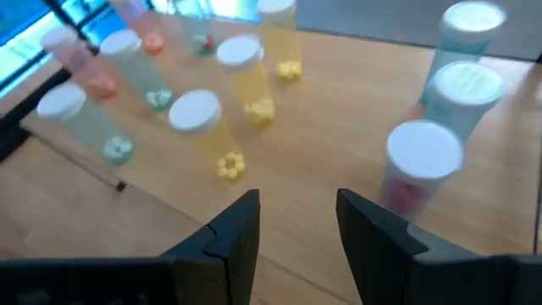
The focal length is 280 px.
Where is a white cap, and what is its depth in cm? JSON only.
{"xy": [196, 109], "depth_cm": 13.9}
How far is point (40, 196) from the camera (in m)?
0.407
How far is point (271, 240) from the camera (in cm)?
15.8
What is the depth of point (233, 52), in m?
0.159
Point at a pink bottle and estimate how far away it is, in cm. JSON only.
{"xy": [63, 43], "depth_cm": 21.3}
